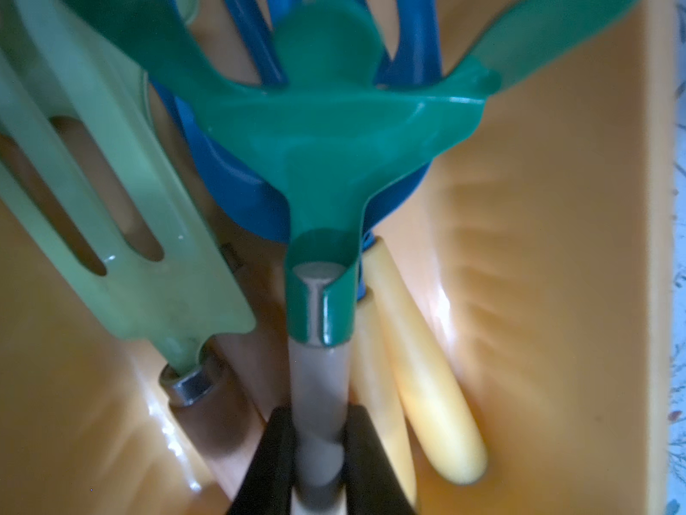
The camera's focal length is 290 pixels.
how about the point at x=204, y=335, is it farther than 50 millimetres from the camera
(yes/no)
Yes.
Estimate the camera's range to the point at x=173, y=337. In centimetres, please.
About 9.3 centimetres.
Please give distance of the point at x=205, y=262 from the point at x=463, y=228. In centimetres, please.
About 9.2 centimetres.
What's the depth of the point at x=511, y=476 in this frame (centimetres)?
About 12.0 centimetres.
